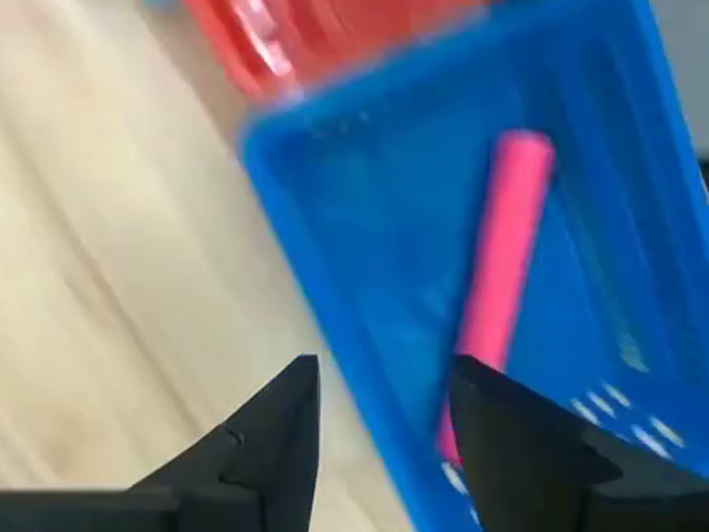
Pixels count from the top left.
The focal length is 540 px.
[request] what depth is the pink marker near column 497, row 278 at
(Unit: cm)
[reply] The pink marker near column 497, row 278 sits 19.2 cm from the camera.
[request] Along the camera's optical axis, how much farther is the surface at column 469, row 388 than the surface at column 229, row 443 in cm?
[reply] The surface at column 469, row 388 is more remote from the camera than the surface at column 229, row 443 by 2.3 cm.
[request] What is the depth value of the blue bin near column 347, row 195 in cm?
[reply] Relative to the camera, the blue bin near column 347, row 195 sits at a depth of 19.4 cm.
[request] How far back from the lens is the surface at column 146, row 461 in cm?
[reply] The distance between the lens and the surface at column 146, row 461 is 19.5 cm.
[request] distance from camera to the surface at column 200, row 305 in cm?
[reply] The surface at column 200, row 305 lies at roughly 19.2 cm from the camera.
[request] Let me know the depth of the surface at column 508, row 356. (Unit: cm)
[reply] From the viewpoint of this photo, the surface at column 508, row 356 is 21.2 cm away.
